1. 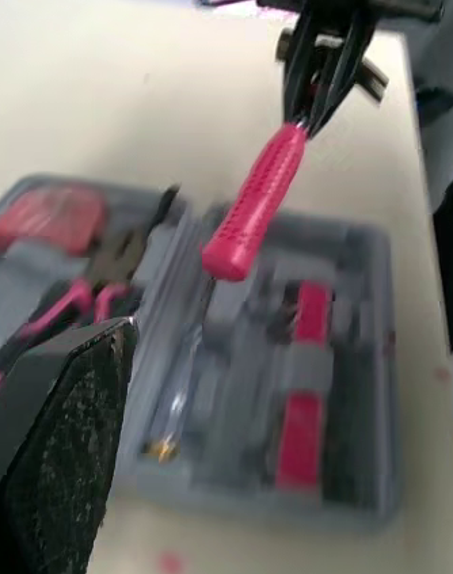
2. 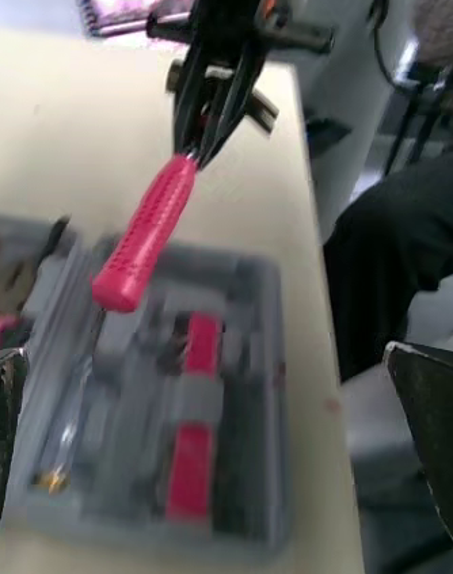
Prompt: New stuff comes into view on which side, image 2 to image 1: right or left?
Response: Left

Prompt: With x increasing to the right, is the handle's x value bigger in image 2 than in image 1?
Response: No

